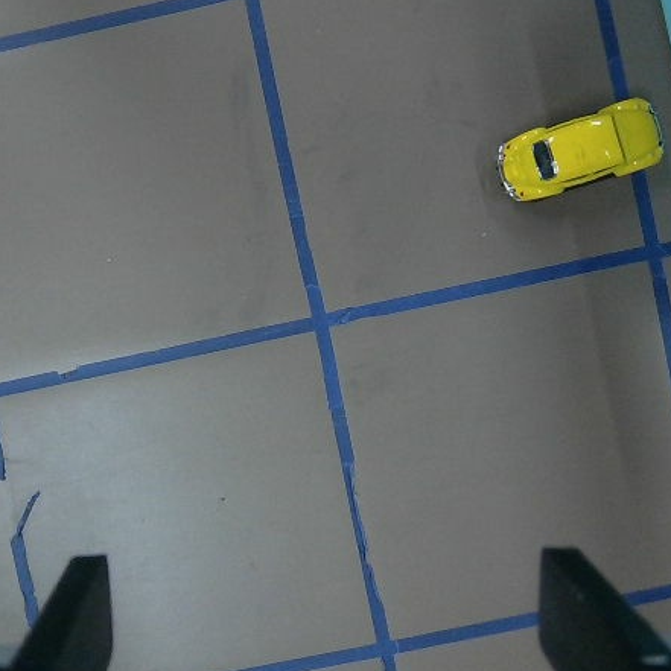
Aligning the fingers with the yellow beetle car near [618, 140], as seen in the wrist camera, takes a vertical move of 14.1 cm up.
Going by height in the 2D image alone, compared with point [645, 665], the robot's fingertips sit higher.
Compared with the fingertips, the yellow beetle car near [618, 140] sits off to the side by 21.5 cm to the right.
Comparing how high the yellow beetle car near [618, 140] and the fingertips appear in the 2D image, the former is higher.
